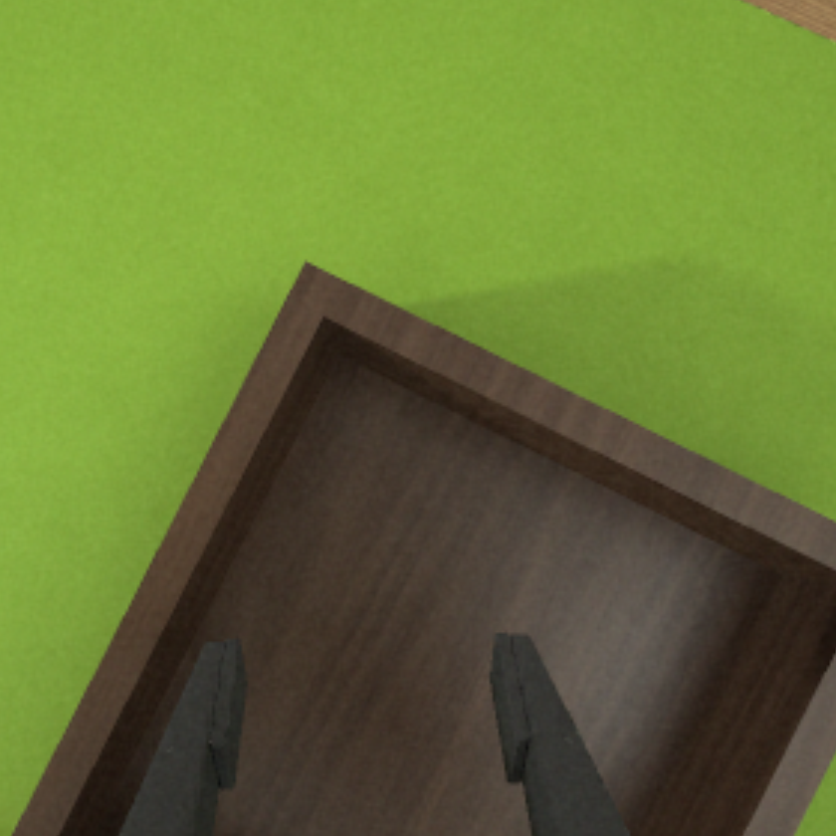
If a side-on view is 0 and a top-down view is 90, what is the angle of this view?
82 deg
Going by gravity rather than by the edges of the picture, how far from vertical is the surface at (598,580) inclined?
90 deg
